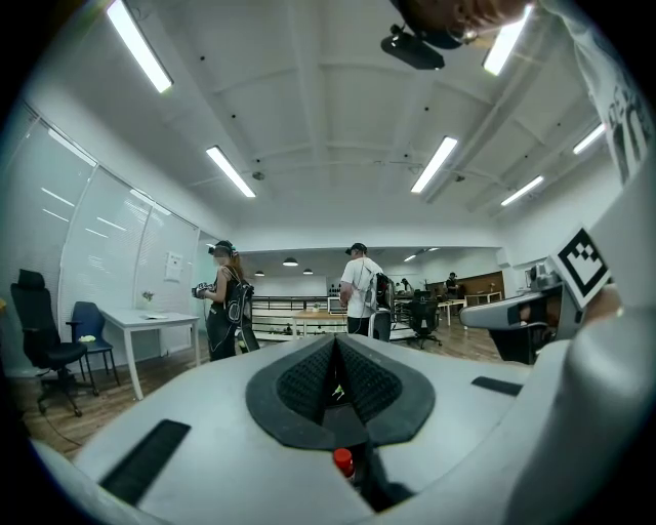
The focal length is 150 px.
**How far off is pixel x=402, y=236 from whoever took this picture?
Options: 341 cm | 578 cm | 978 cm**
341 cm

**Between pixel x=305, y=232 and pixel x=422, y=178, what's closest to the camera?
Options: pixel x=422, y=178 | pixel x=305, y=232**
pixel x=422, y=178

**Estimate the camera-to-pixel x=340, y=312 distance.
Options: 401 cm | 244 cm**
244 cm

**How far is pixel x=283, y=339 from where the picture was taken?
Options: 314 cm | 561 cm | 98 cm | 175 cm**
314 cm

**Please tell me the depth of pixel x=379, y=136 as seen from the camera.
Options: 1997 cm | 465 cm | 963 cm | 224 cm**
224 cm

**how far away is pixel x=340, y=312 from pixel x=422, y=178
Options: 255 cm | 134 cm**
255 cm

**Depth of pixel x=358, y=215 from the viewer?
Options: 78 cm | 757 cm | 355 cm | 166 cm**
355 cm

